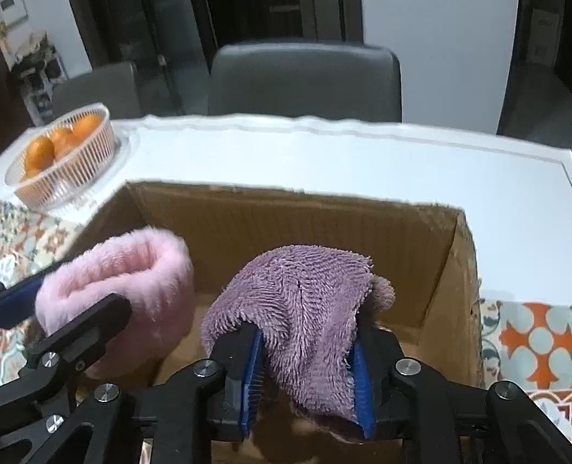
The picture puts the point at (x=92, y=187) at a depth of 0.51 m.
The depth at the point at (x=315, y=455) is 0.21 m.
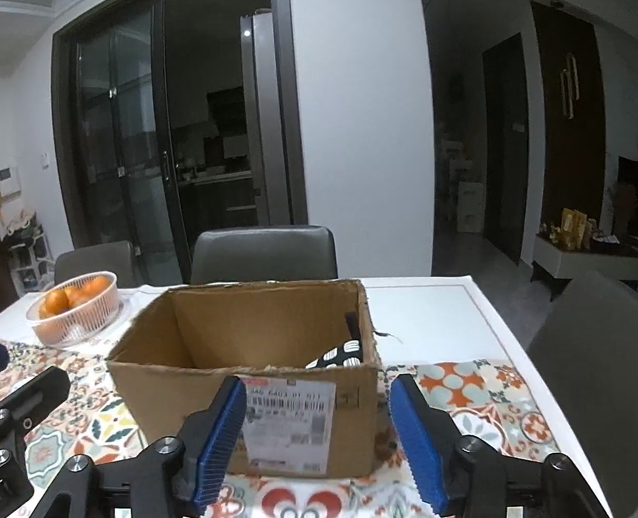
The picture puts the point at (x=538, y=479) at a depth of 0.05 m.
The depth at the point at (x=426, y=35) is 1.14 m.
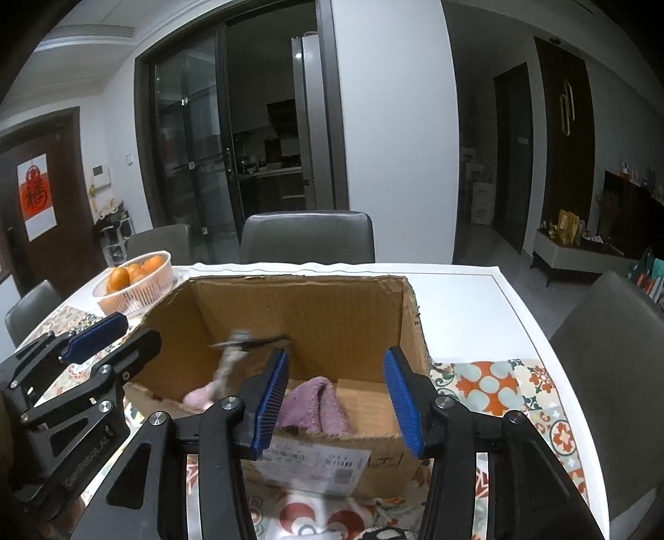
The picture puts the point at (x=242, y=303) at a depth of 0.25 m.
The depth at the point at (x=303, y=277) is 0.23 m.
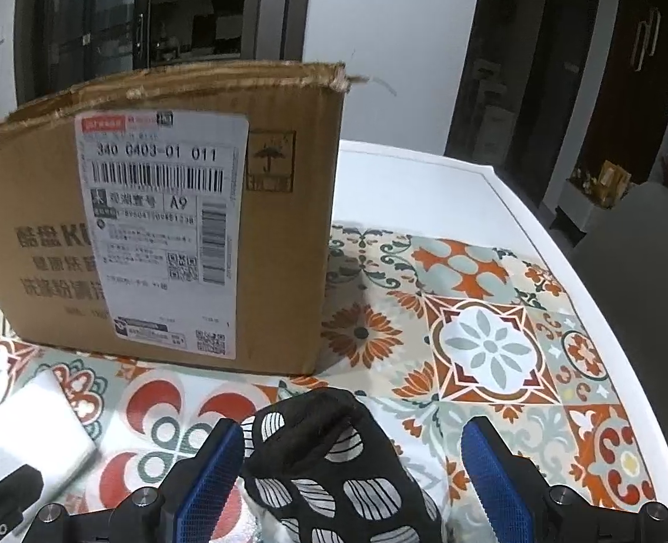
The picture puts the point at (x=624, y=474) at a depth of 0.14 m.
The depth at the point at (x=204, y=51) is 2.99 m.
